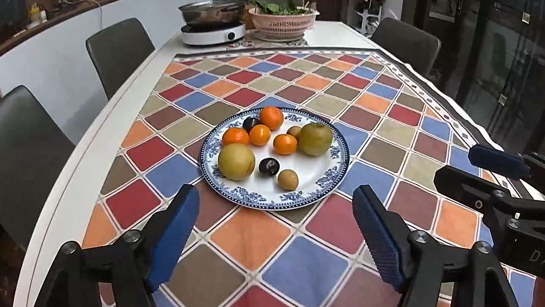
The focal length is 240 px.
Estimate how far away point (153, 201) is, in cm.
28.1
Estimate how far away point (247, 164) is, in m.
0.296
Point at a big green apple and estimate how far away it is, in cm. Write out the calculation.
Location: (315, 139)
Endpoints: (298, 132), (330, 145)
Size in pixels = sqrt((330 - 298)^2 + (145 - 132)^2) = 35 px
Physical size: about 4.9 cm
Depth = focal length * physical size / size in pixels = 240 * 4.9 / 35 = 33.6 cm
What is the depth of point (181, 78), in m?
0.594
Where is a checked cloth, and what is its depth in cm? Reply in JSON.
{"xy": [309, 254], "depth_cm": 23.1}
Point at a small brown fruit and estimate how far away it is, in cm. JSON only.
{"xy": [287, 179], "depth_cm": 29.4}
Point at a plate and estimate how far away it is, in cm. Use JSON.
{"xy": [334, 168], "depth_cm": 32.2}
